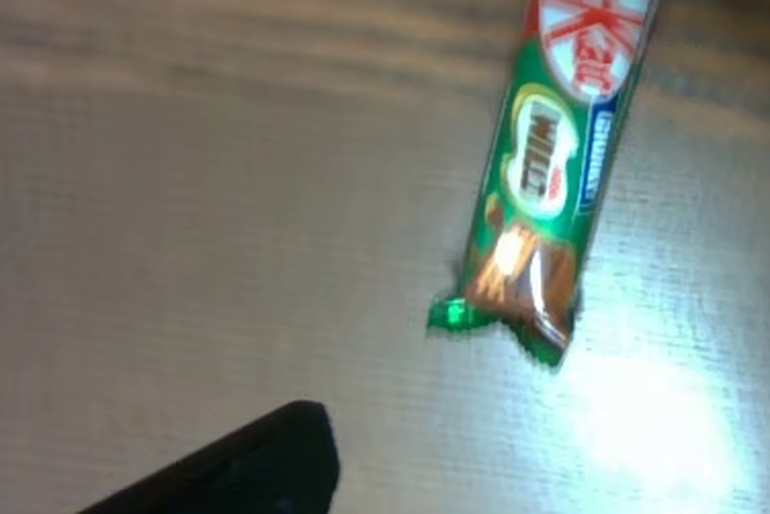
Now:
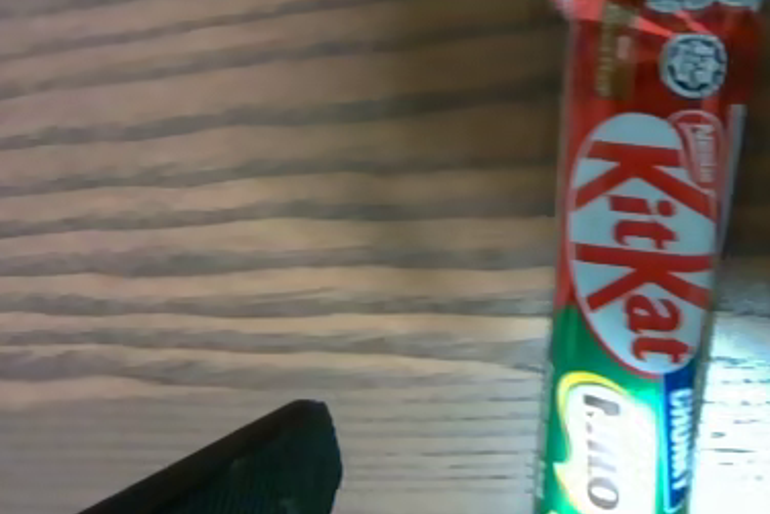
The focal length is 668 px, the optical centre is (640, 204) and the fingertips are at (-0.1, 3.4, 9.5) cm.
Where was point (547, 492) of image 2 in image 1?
[492, 178]
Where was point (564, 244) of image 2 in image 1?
out of view
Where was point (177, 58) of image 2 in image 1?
out of view
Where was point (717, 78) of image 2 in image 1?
out of view
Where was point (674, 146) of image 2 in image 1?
out of view
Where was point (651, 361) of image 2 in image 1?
[588, 85]
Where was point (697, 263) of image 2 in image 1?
[634, 17]
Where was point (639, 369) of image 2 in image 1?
[578, 90]
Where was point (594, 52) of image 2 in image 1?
out of view
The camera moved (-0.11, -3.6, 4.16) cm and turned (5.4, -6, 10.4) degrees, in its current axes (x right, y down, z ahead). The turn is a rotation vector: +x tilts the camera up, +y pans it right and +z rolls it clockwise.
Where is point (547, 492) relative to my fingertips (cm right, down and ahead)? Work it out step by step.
In image 1: (492, 178)
Lens distortion: small
Without the rotation = (492, 178) rotated by (-5.4, 6, -10.4) degrees = (567, 261)
Disparity in y = 261 - 492 = -231 px
Pixels from centre = 261 - 204 = 57 px
Depth = (focal length * move down - pixels from centre * move ahead) / disparity = (668 * (-3.6) - 57 * 4.16) / (-231) = (-2404.8 - 237.12) / (-231) = -2641.92 / (-231) = 11.4 cm
Right of the camera = (x - centre x) * depth / focal length = (547 - 640) * 11.4 / 668 = -1.6 cm
Down from the camera = (y - centre y) * depth / focal length = (492 - 204) * 11.4 / 668 = 4.9 cm
Offset = (right, down, depth) - fingertips = (-1.6, 4.9, 11.4) - (-0.1, 3.4, 9.5) = (-1.5, 1.5, 1.9) cm
Would closing now pinch that exact spot? no
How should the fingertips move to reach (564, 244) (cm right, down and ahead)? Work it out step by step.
In image 1: out of view, so can't triangulate
Depth by eye ~ 10.4 cm
Right of the camera = (x - centre x) * depth / focal length = (564 - 640) * 10.4 / 668 = -1.2 cm
Down from the camera = (y - centre y) * depth / focal length = (244 - 204) * 10.4 / 668 = 0.6 cm
Offset = (right, down, depth) - fingertips = (-1.2, 0.6, 10.4) - (-0.1, 3.4, 9.5) = (-1.1, -2.8, 0.9) cm
Would closing now pinch that exact spot? no
